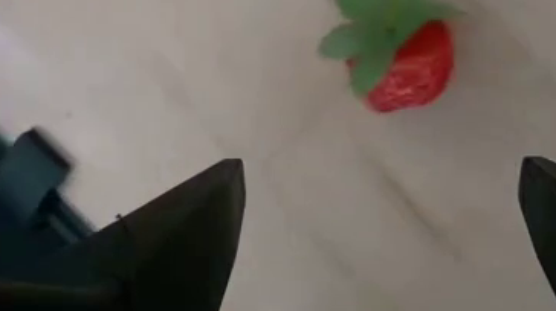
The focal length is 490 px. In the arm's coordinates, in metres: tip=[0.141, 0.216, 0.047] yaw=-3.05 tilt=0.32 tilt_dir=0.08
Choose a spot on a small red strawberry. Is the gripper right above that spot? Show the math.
Small red strawberry: at (394, 44)
Going straight down, the gripper lands at: (419, 96)
Error right in the picture ≈ -0.003 m
Error up in the picture ≈ 0.023 m
Picture right, in the arm's axes = (cos(yaw), sin(yaw)) = (cos(-3.05), sin(-3.05)) = (-0.996, -0.091)
Picture up, in the arm's axes = (-sin(yaw), cos(yaw)) = (0.091, -0.996)
Move = error right · picture right + error up · picture up = -0.003 · (-0.996, -0.091) + 0.023 · (0.091, -0.996) = (0.005, -0.023) m
Target = tip + move = (0.141, 0.216) + (0.005, -0.023) = (0.146, 0.193) m
Distance to move = √(0.005² + (-0.023)²) = 0.024 m
Lined up (within 0.02 m)? 0.024 ≥ 0.02, so no
